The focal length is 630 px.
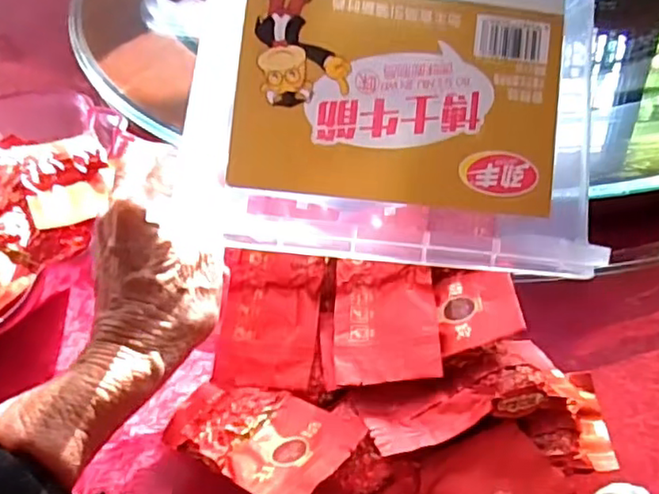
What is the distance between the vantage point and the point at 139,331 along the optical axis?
0.926 ft

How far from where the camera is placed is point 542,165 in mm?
264

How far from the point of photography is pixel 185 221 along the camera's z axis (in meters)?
0.304

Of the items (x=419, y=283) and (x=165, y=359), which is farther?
(x=419, y=283)

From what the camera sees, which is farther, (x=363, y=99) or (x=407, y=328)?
(x=407, y=328)

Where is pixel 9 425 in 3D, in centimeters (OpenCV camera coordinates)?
(-12.1, 6.8, 24.8)

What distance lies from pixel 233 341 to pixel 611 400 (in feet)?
0.710

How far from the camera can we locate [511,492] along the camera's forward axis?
30.4 centimetres

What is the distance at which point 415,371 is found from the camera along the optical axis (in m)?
0.322

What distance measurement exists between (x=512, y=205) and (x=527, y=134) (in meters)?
0.031

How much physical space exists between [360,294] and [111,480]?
17.0 centimetres

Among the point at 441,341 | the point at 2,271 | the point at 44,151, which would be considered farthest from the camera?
the point at 44,151

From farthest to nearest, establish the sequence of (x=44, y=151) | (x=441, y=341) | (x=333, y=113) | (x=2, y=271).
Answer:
(x=44, y=151) → (x=2, y=271) → (x=441, y=341) → (x=333, y=113)

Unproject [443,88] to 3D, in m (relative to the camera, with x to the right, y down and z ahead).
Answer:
(0.048, -0.067, 0.263)

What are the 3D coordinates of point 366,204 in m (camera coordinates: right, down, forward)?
(0.023, -0.026, 0.395)

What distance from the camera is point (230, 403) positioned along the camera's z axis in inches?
13.93

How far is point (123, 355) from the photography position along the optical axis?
27.7 cm

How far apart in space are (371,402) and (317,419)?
1.21 inches

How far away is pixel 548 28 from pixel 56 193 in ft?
1.058

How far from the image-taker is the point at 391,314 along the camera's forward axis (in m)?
0.346

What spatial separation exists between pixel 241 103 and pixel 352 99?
0.148 ft

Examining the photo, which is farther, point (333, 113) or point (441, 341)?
point (441, 341)

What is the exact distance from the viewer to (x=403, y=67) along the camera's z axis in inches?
10.33
